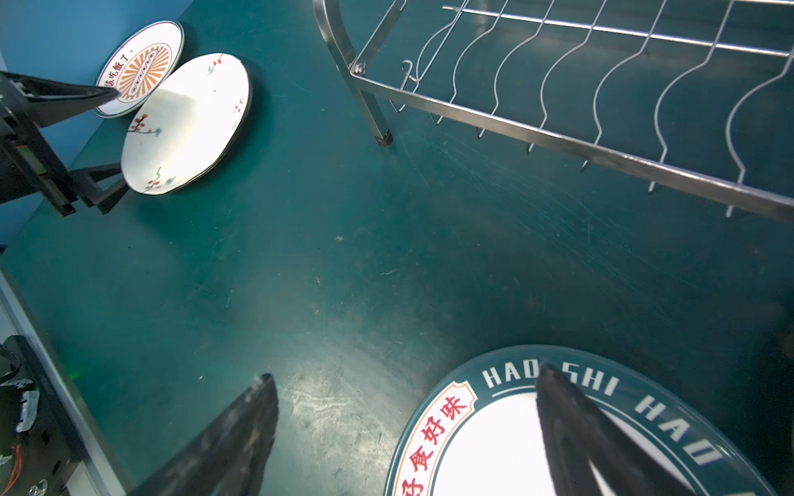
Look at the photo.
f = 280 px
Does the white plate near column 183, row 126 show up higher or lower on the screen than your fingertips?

Higher

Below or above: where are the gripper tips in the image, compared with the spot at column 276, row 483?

Above

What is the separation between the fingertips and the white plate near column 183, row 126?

About 44.0 centimeters

